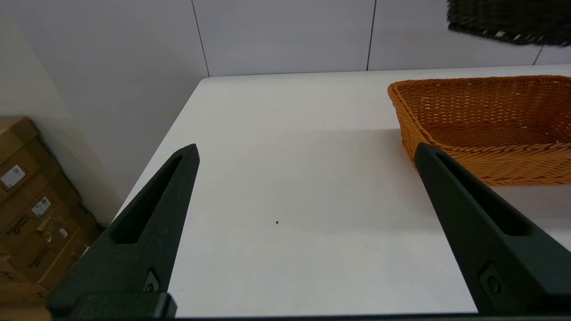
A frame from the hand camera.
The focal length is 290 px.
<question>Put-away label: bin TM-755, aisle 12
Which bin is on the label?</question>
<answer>TM-755</answer>
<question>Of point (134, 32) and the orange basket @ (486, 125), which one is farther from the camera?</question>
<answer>Point (134, 32)</answer>
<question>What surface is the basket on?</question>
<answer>It is on a plain white tabletop.</answer>
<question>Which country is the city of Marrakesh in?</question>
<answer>Morocco</answer>
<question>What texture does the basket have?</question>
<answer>A woven, wicker-like texture</answer>
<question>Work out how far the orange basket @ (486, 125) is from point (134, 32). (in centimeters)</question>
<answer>75.4 cm</answer>
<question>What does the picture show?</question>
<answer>A white table with an orange-brown woven basket on its right side, seen between two dark gripper fingers, with cardboard boxes off to the left.</answer>
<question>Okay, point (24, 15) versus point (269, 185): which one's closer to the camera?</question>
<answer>Point (269, 185)</answer>
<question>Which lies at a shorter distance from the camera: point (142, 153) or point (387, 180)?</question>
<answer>Point (387, 180)</answer>
